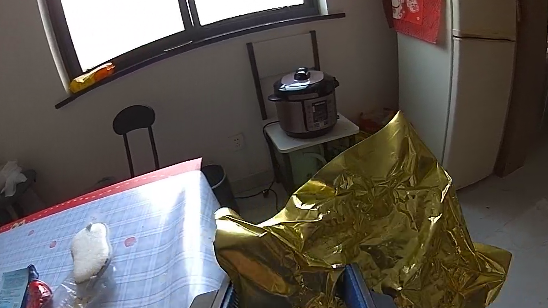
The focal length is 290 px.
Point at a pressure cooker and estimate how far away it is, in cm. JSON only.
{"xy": [306, 101], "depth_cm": 112.2}
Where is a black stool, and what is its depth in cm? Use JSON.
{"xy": [133, 118], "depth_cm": 110.8}
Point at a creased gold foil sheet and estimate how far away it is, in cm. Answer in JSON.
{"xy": [357, 230], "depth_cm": 13.2}
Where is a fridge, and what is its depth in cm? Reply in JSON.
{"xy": [469, 41], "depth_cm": 90.1}
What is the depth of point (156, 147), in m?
1.403
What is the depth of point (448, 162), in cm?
127.6
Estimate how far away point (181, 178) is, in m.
0.594
